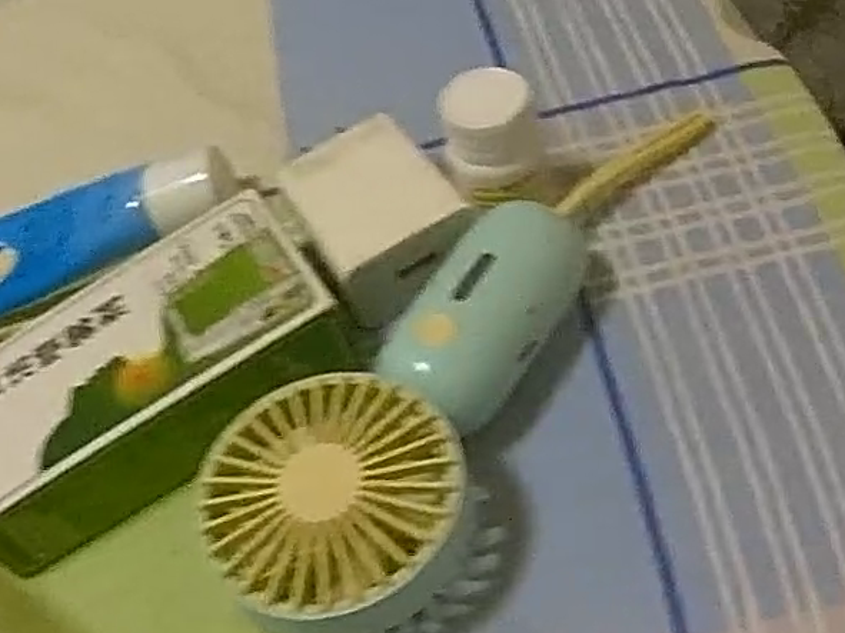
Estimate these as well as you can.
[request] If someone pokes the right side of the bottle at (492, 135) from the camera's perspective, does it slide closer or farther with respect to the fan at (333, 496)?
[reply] closer
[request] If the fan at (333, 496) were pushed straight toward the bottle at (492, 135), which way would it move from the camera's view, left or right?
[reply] right
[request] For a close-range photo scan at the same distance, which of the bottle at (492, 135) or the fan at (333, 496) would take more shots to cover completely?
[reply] the fan
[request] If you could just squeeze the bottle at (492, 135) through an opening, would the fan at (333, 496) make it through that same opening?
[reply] no
